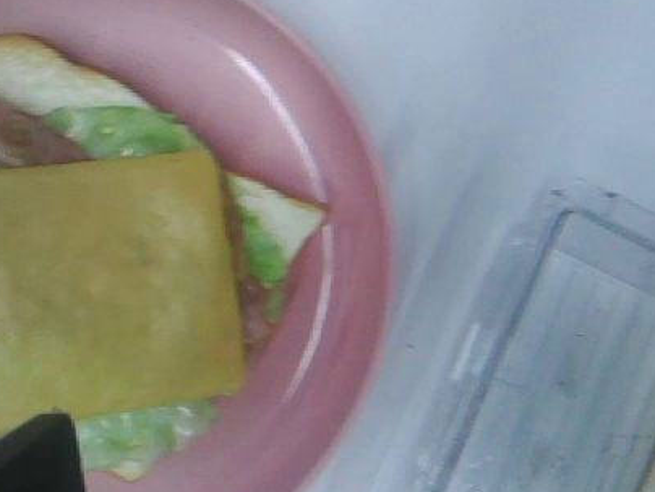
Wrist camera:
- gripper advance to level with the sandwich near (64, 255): 5.1 inches
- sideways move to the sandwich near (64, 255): 3.7 inches left
